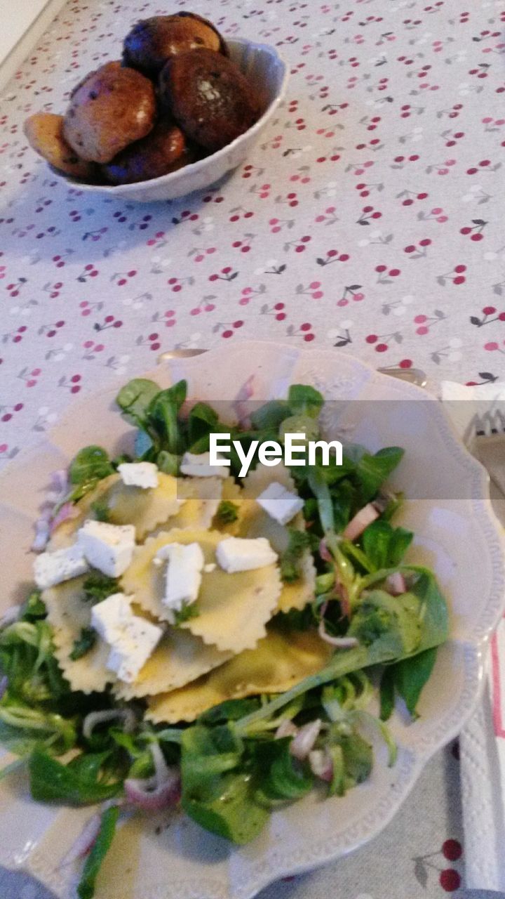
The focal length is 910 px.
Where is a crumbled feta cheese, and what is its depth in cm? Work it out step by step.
Location: (124, 635)
Endpoints: (109, 596), (137, 674)
Size in the image = sqrt((137 - 109)^2 + (674 - 596)^2) = 83 px
True size ≈ 3.4 cm
Distance from the camera = focal length * true size / size in the image = 910 * 3.4 / 83 = 37.3 cm
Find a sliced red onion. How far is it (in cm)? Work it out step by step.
Location: (154, 785)
Endpoints: (141, 808), (167, 765)
Size in the image = sqrt((167 - 141)^2 + (808 - 765)^2) = 50 px
True size ≈ 1.9 cm
Distance from the camera = focal length * true size / size in the image = 910 * 1.9 / 50 = 34.6 cm
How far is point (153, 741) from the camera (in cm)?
34.9
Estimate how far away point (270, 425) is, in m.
0.42
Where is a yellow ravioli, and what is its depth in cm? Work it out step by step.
Location: (246, 676)
Endpoints: (147, 716), (327, 644)
Size in the image = sqrt((327 - 147)^2 + (716 - 644)^2) = 194 px
True size ≈ 7.7 cm
Distance from the camera = focal length * true size / size in the image = 910 * 7.7 / 194 = 36.1 cm
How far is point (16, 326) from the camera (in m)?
0.57
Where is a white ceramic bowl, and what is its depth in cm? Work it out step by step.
Location: (230, 154)
Endpoints: (138, 201), (286, 64)
Size in the image = sqrt((286 - 138)^2 + (201 - 64)^2) = 202 px
True size ≈ 12.6 cm
Distance from the camera = focal length * true size / size in the image = 910 * 12.6 / 202 = 56.8 cm
